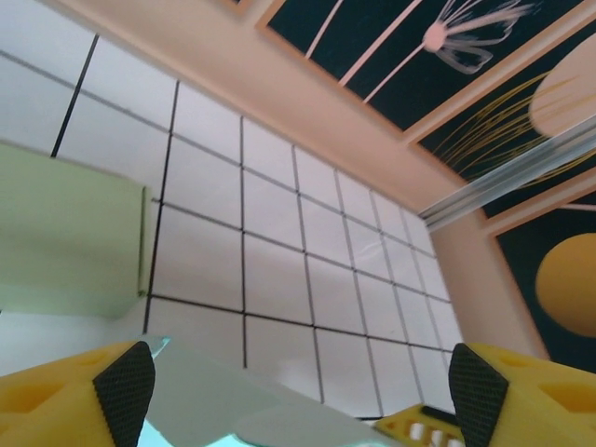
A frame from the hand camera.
I need the approach-axis distance from the fingertips to the pale green box at pixel (x=75, y=235).
A: 31 centimeters
B: 116 centimeters
C: 16 centimeters
D: 60 centimeters
C
Is the pale green box at pixel (x=75, y=235) leftward or rightward of the gripper?
A: right
B: left
B
